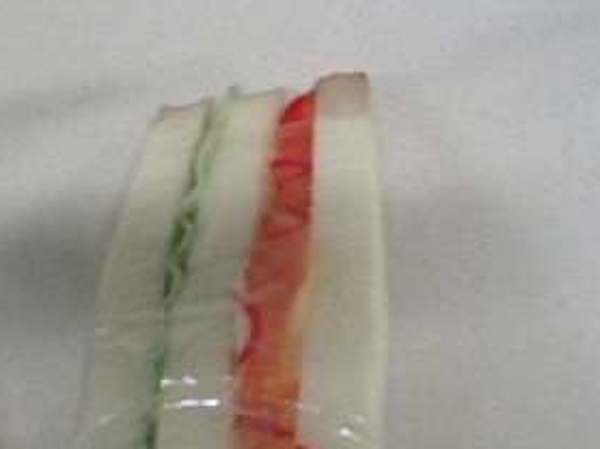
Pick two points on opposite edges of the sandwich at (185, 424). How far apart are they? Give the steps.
Physical span ≈ 4.6 cm
Endpoints: (78, 422), (382, 428)
Span in the image = sqrt((382 - 78)^2 + (428 - 422)^2) = 304 px
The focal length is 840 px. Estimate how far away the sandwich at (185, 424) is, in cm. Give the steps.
Distance from the camera = focal length * physical span / span in the image = 840 * 4.6 / 304 = 12.7 cm
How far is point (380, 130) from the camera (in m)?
0.18
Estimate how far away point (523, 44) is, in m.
0.18
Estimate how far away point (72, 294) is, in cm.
19.6
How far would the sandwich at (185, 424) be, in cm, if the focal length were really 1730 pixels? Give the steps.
Distance from the camera = focal length * physical span / span in the image = 1730 * 4.6 / 304 = 26.2 cm
